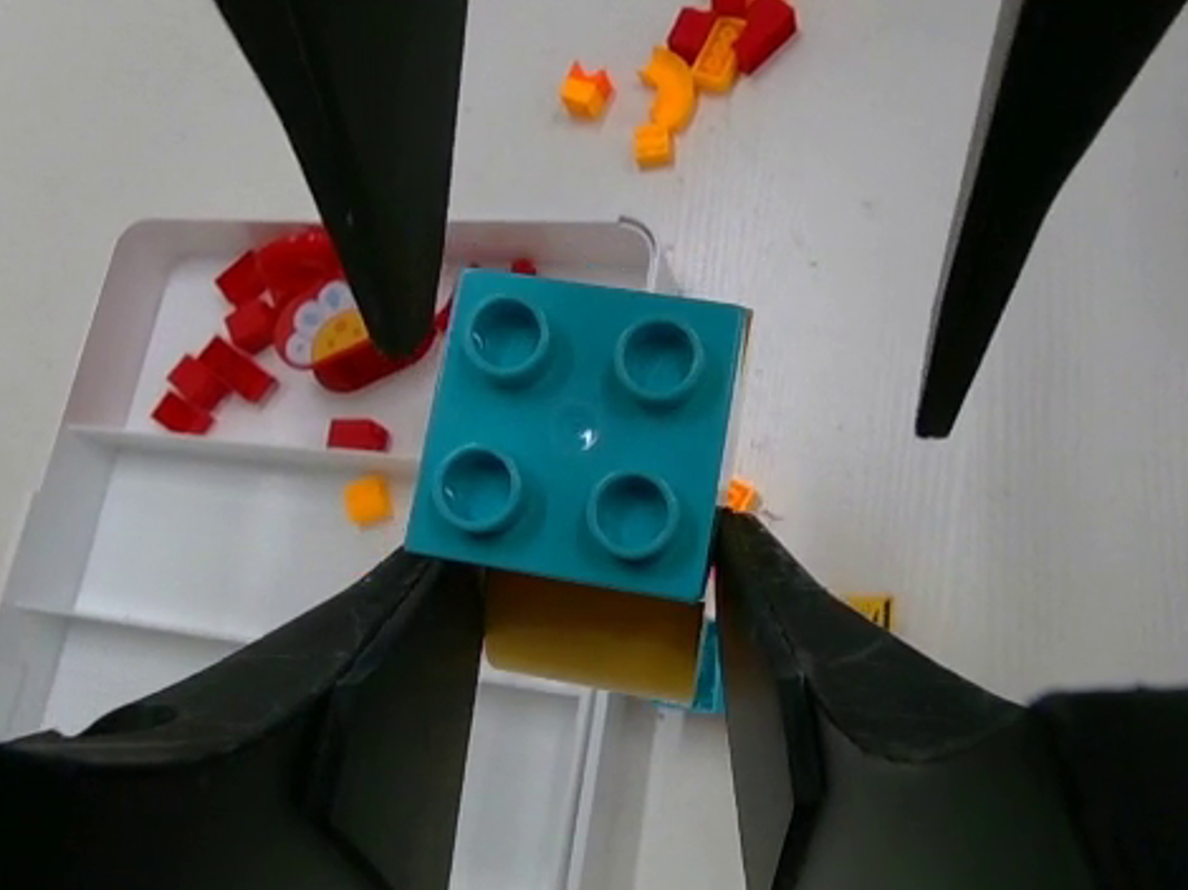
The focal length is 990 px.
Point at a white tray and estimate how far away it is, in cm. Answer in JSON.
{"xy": [168, 547], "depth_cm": 44.3}
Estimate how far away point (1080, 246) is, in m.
0.39
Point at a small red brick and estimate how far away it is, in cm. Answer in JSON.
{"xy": [236, 370], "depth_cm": 44.7}
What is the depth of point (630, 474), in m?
0.10
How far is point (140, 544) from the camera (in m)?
0.45
